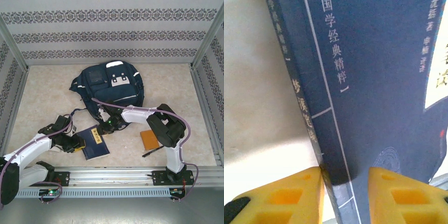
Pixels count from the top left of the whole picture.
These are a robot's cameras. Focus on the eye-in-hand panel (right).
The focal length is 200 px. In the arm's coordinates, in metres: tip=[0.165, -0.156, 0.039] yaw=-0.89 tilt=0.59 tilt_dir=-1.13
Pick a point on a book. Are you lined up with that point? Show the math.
Book: pixel (379, 81)
Spot straight below the gripper: (342, 170)
Error right in the picture ≈ 0.028 m
Error up in the picture ≈ 0.036 m
Picture right, in the arm's axes = (cos(yaw), sin(yaw)) = (cos(-0.89), sin(-0.89)) = (0.629, -0.777)
Picture up, in the arm's axes = (-sin(yaw), cos(yaw)) = (0.777, 0.629)
Move = error right · picture right + error up · picture up = 0.028 · (0.629, -0.777) + 0.036 · (0.777, 0.629) = (0.046, 0.001) m
Goal = tip + move = (0.165, -0.156) + (0.046, 0.001) = (0.211, -0.155) m
Distance to move = √(0.046² + 0.001²) = 0.046 m
Lined up (within 0.02 m)? 0.046 ≥ 0.02, so no
